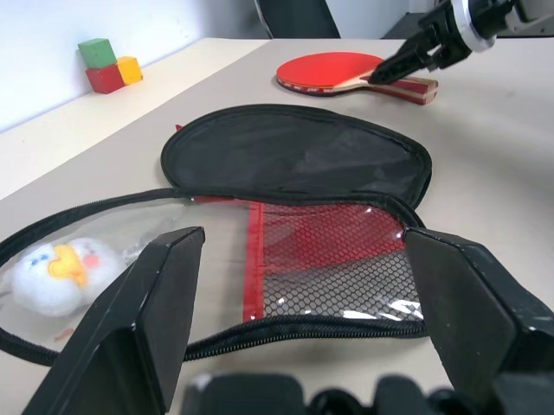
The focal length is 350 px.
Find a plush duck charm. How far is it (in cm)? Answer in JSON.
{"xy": [58, 278], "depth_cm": 20.3}
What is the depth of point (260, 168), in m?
0.33
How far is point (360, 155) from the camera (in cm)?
31.6
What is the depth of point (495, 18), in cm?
30.3
